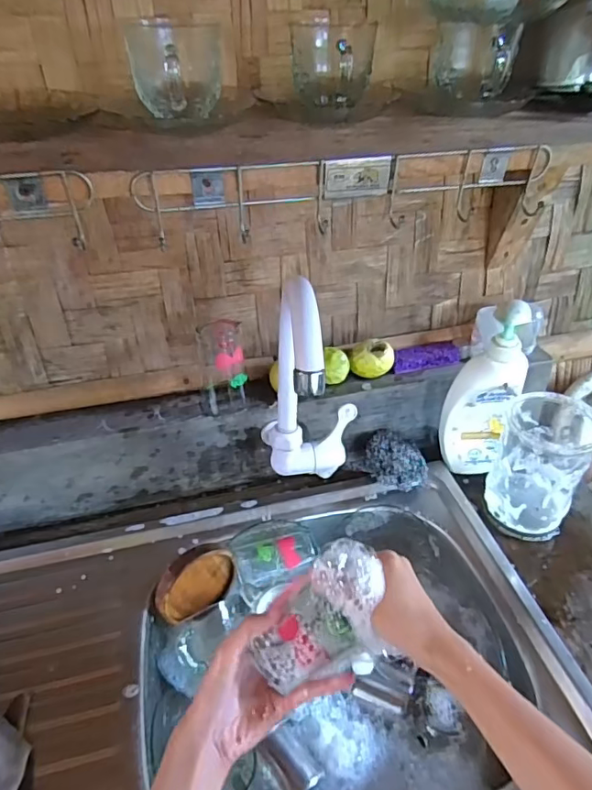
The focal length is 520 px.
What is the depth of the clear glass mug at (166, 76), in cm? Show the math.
Endpoints: (168, 18), (168, 121)
True size ≈ 8.8 cm
Size in the image = 121 - 18 = 103 px
Depth = focal length · true size / size in the image = 520 · 8.8 / 103 = 44.4 cm
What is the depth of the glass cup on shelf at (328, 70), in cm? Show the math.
Endpoints: (327, 21), (327, 121)
True size ≈ 9.6 cm
Size in the image = 121 - 21 = 100 px
Depth = focal length · true size / size in the image = 520 · 9.6 / 100 = 49.9 cm
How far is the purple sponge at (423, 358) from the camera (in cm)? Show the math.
Endpoints: (393, 365), (461, 353)
True size ≈ 9.6 cm
Size in the image = √((461 - 393)² + (365 - 353)²) = 69 px
Depth = focal length · true size / size in the image = 520 · 9.6 / 69 = 72.3 cm
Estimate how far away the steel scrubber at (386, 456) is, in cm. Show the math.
Endpoints: (363, 446), (427, 478)
True size ≈ 9.7 cm
Size in the image = √((427 - 363)² + (478 - 446)²) = 72 px
Depth = focal length · true size / size in the image = 520 · 9.7 / 72 = 70.1 cm
